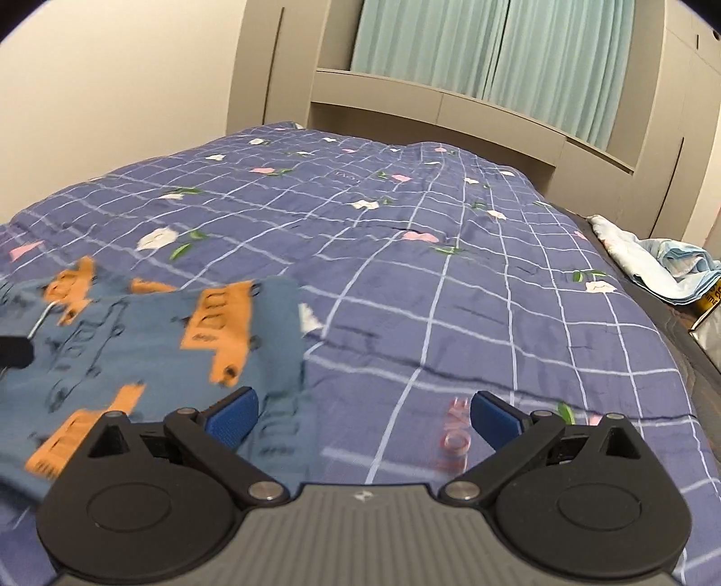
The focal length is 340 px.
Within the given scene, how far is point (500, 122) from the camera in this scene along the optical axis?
136.9 centimetres

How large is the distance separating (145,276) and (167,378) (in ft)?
0.476

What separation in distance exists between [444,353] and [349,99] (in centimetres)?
171.7

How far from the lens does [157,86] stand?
1.053m

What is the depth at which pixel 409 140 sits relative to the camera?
1.653 m

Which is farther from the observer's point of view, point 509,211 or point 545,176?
point 545,176

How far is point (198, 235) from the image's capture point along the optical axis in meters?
0.307

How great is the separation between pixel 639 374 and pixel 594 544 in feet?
0.935

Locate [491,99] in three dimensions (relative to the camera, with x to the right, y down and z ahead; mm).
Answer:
(779, -1310, 1641)

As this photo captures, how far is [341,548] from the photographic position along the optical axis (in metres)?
0.043

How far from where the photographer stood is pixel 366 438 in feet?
0.504

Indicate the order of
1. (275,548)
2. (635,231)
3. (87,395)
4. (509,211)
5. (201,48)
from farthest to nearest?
(635,231) → (201,48) → (509,211) → (87,395) → (275,548)

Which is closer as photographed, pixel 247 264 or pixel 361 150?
pixel 247 264

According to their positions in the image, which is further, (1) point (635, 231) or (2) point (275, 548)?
(1) point (635, 231)

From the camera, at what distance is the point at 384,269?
0.285 m

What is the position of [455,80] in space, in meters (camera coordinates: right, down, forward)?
(0.559, -1.437, 1.640)

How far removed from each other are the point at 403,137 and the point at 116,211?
1.648 meters

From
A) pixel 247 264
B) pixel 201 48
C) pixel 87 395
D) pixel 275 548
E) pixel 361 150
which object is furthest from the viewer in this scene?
pixel 201 48

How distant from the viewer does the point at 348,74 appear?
4.632 ft

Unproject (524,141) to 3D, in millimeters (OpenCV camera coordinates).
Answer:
(804, -864, 1380)

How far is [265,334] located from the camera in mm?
183

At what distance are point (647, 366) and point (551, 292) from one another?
5.51 inches

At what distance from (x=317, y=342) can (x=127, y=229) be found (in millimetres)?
278
